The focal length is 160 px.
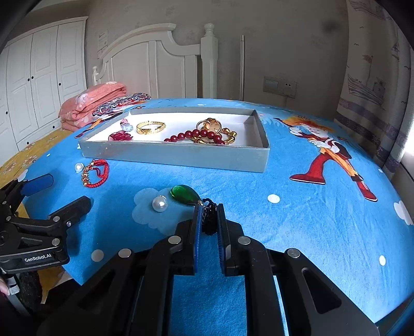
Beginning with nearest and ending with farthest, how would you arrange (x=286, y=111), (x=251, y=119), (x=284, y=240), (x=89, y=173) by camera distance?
(x=284, y=240), (x=89, y=173), (x=251, y=119), (x=286, y=111)

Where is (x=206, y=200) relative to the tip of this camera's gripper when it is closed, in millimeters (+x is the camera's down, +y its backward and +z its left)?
(-11, -7, 3)

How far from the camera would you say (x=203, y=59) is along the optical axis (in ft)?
2.352

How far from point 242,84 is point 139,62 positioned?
0.823 meters

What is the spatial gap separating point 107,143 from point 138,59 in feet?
3.774

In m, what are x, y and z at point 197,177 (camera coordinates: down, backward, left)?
(0.007, -0.175, 0.012)

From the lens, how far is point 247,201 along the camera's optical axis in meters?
0.144

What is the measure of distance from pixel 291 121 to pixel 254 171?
274 millimetres

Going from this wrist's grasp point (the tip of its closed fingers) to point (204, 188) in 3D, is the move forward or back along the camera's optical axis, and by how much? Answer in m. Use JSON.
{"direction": "forward", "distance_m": 0.031}

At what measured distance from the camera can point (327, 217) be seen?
0.119m

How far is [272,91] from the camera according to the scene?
2.320ft

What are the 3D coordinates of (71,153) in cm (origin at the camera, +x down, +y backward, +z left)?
(-3.7, -24.1, 28.7)

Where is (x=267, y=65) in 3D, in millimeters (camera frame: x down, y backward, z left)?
(-541, -642, -304)

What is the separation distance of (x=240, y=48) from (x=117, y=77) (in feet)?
3.769

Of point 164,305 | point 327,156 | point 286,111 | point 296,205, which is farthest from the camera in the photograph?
point 286,111

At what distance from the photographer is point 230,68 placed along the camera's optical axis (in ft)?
2.435

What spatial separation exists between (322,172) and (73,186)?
0.341 meters

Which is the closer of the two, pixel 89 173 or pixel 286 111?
pixel 89 173

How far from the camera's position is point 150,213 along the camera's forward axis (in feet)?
0.437

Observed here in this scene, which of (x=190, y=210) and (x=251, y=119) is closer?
(x=190, y=210)

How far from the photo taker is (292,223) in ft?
0.394

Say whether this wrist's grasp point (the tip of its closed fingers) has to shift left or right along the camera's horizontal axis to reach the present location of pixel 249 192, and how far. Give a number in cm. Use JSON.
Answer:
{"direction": "right", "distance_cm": 3.9}

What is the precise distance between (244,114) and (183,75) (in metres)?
0.752

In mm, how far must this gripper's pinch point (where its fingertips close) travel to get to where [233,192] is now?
38

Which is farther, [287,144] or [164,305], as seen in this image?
[287,144]

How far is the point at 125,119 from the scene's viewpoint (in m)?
0.311

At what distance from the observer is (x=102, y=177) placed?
17.4 cm
